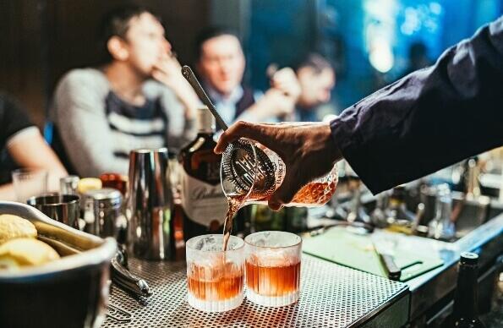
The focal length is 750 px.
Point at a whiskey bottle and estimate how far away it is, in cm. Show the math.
Position in the image: (202, 181)
Edge pixels: (202, 108), (202, 233)
Apparent size = 233 - 108 = 125 px
Real size ≈ 20.2 cm
Depth = focal length · real size / apparent size = 750 · 20.2 / 125 = 121.2 cm
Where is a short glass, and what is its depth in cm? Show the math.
Position in the image: (215, 273)
Edge pixels: (214, 234), (215, 311)
Apparent size = √((215 - 214)² + (311 - 234)²) = 77 px
Real size ≈ 10.3 cm
Depth = focal length · real size / apparent size = 750 · 10.3 / 77 = 100.3 cm
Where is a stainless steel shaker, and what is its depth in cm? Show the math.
Position in the image: (150, 205)
Edge pixels: (147, 149), (151, 259)
Apparent size = √((151 - 147)² + (259 - 149)²) = 110 px
Real size ≈ 17.6 cm
Depth = focal length · real size / apparent size = 750 · 17.6 / 110 = 120.0 cm
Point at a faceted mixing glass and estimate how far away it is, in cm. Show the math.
Position in the image: (267, 177)
Edge pixels: (221, 165), (332, 194)
Apparent size = √((332 - 221)² + (194 - 165)²) = 115 px
Real size ≈ 15.7 cm
Depth = focal length · real size / apparent size = 750 · 15.7 / 115 = 102.4 cm
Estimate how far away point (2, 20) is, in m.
1.244
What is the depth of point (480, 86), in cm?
96.9
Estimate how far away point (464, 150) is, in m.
0.993
